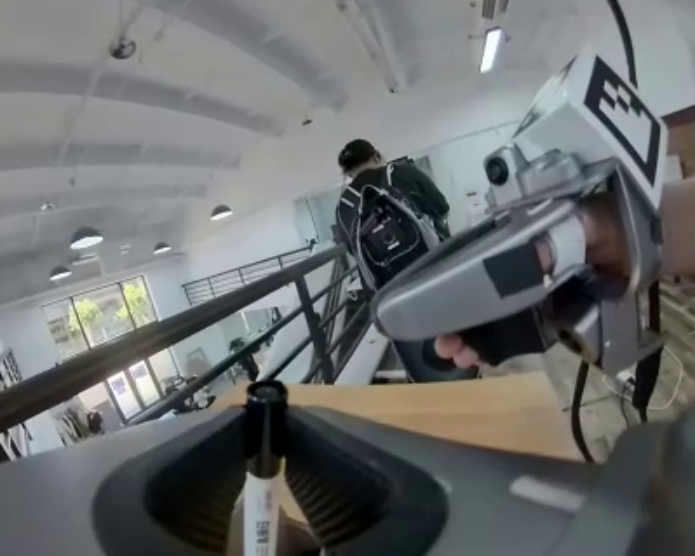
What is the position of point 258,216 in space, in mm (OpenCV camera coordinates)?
(-1951, -1408, 5612)

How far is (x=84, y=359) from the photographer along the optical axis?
0.406m

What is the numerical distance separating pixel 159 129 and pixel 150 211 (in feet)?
8.944

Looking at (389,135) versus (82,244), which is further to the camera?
(389,135)

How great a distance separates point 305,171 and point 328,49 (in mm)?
2476

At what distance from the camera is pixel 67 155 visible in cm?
214.2

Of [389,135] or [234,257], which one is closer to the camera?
[389,135]

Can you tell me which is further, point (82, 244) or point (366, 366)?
point (82, 244)

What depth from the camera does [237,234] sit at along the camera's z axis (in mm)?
5735

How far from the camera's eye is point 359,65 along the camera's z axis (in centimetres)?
373.0

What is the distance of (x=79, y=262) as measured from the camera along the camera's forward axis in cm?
390.2

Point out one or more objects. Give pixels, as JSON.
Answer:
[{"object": "pen", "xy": [258, 534]}]

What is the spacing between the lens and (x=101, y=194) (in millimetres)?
3460

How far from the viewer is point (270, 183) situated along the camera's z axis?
5.397 metres

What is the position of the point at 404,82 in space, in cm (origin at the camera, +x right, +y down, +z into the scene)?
(122.5, -348.0, 431.6)

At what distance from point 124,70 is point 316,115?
370.5cm

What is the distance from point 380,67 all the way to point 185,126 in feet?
10.541

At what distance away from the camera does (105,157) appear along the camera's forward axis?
2.727 metres
